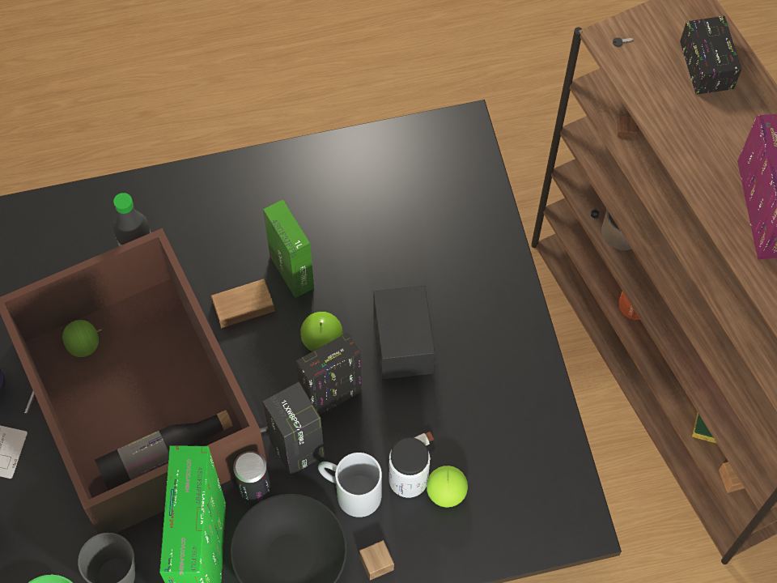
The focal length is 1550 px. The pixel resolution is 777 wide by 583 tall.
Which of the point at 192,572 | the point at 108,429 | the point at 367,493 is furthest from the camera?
the point at 108,429

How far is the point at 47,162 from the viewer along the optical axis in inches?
148.81

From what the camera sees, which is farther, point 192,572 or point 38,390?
point 38,390

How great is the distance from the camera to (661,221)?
291.4 centimetres

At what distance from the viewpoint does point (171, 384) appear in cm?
268.4

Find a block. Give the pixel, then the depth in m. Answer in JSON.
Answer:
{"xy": [243, 303], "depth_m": 2.719}

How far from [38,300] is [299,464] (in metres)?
0.52

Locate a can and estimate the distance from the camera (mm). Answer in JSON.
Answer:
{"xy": [252, 477], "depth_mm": 2479}

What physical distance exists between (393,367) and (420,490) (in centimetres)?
21.6

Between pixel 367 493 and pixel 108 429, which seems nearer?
pixel 367 493

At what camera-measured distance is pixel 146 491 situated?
2477mm

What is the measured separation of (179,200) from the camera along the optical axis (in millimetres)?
2837

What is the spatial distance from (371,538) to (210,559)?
316 mm

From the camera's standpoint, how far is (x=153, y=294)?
2.75m

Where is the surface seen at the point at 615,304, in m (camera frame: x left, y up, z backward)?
(-0.500, -0.028, -3.424)

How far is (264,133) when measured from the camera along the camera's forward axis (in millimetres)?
3817

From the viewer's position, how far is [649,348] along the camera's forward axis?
3.38 meters

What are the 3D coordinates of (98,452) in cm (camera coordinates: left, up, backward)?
(49.1, -27.2, -263.2)

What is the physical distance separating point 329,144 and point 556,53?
120.5cm
